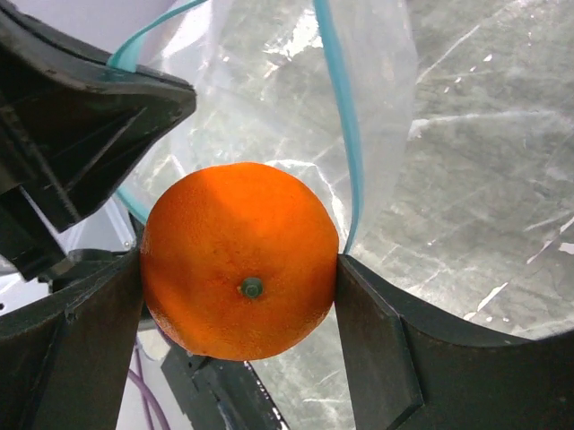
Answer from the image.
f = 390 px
How far off is point (302,390) from point (465,118)?
[A] 13.0 centimetres
[B] 6.7 centimetres
[C] 25.1 centimetres
[D] 48.7 centimetres
C
Checking: how far is point (18,174) from my camera right now?
[A] 19.5 centimetres
[B] 3.1 centimetres
[C] 5.7 centimetres
[D] 10.5 centimetres
D
What is the depth value of point (302,390)?
[A] 61.2 centimetres
[B] 33.9 centimetres
[C] 18.8 centimetres
B
What is the Euclidean distance between point (18,174) and point (232,66)?
[A] 24.3 centimetres
[B] 51.8 centimetres
[C] 16.7 centimetres
[D] 35.5 centimetres
D
How far does point (421,18) lie from the point of view of this shot?
[A] 41.5 centimetres
[B] 29.2 centimetres
[C] 20.5 centimetres
[D] 59.1 centimetres
B
How far into the scene is point (232,66), counting from the camera?
[A] 42.5 centimetres
[B] 28.4 centimetres
A
What is the true 3D distance from point (112,131) to point (421,18)?
[A] 73.8 centimetres
[B] 42.7 centimetres
[C] 127.6 centimetres
[D] 24.7 centimetres
D
Depth to point (112,131), please.
[A] 14.9 centimetres
[B] 10.0 centimetres
A
